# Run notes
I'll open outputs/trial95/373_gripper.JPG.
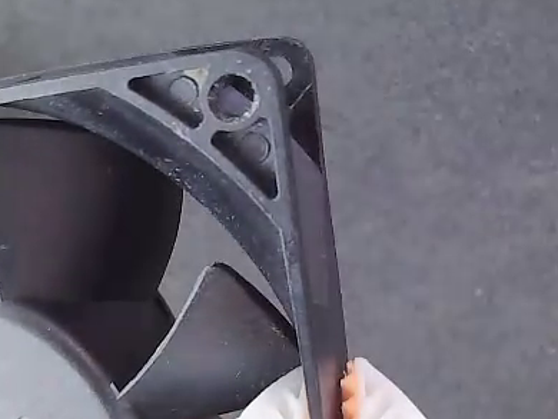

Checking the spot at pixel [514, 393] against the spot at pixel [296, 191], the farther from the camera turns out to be the spot at pixel [514, 393].
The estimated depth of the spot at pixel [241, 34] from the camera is 32 centimetres.
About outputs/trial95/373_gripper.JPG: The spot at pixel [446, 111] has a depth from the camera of 30 centimetres.
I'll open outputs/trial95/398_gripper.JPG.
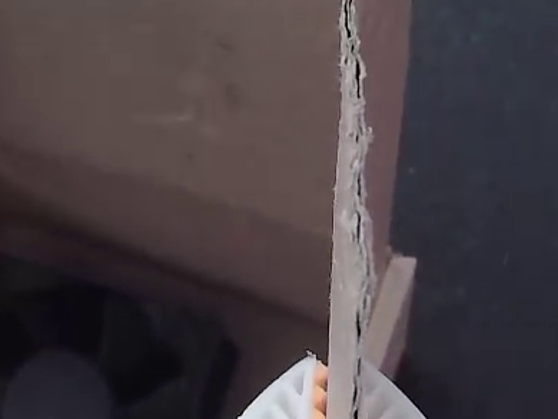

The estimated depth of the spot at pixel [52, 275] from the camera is 27 centimetres.
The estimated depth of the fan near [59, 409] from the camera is 25 centimetres.
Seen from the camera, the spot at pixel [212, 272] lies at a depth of 27 centimetres.
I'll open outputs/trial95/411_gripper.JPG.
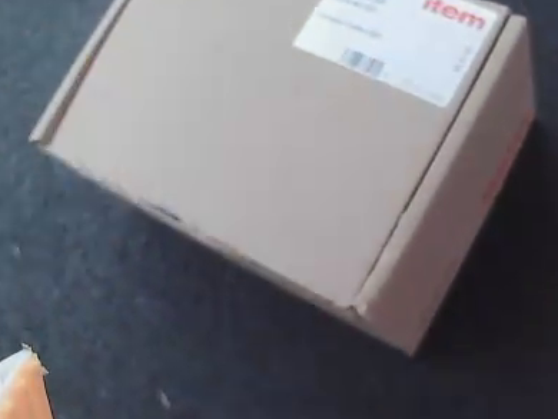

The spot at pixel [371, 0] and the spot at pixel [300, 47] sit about 3 centimetres from each other.
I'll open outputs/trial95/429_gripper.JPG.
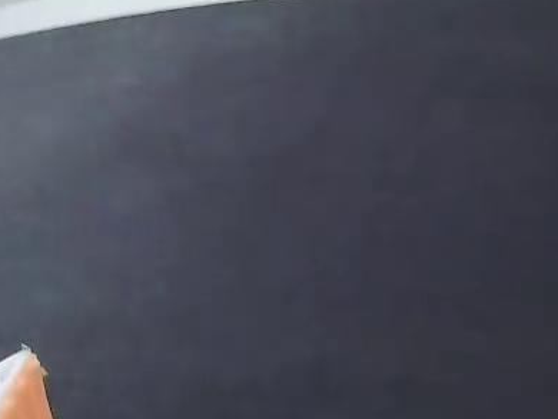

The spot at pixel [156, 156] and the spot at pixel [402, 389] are 34 centimetres apart.
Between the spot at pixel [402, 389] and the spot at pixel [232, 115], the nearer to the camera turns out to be the spot at pixel [402, 389].
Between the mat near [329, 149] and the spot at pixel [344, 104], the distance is 7 centimetres.
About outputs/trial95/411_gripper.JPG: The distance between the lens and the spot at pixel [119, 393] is 37 centimetres.
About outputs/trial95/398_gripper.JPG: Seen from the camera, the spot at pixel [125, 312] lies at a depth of 26 centimetres.
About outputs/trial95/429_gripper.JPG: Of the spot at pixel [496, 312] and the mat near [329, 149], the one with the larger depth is the mat near [329, 149].
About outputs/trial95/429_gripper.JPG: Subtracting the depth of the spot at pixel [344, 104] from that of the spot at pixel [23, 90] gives 18 centimetres.
